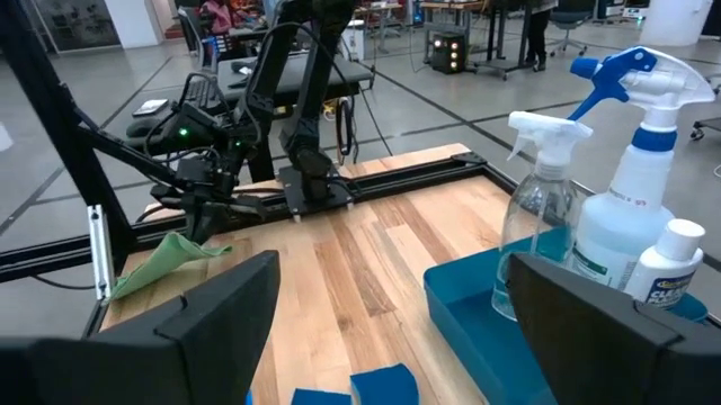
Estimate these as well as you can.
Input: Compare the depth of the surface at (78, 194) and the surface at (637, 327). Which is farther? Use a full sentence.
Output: Of the surface at (78, 194) and the surface at (637, 327), the more remote from the camera is the surface at (78, 194).
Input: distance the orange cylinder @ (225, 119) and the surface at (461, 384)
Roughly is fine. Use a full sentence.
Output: I can't spot any orange cylinder.
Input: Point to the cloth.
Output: (169, 261)
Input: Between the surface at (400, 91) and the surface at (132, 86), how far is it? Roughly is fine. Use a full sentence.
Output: Measured point to point, the surface at (132, 86) and the surface at (400, 91) are 332 centimetres apart.
